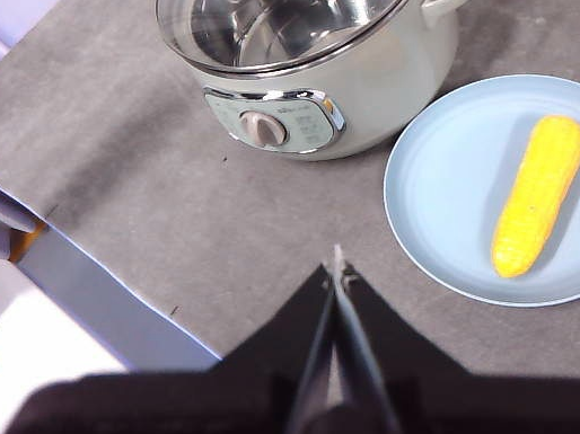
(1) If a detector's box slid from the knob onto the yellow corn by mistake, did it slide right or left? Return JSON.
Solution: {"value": "right"}
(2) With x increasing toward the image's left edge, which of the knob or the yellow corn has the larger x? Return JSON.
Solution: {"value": "the knob"}
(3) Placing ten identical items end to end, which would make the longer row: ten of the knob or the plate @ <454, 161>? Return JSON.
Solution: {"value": "the plate"}
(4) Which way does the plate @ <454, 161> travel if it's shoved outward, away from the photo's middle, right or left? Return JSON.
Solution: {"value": "right"}
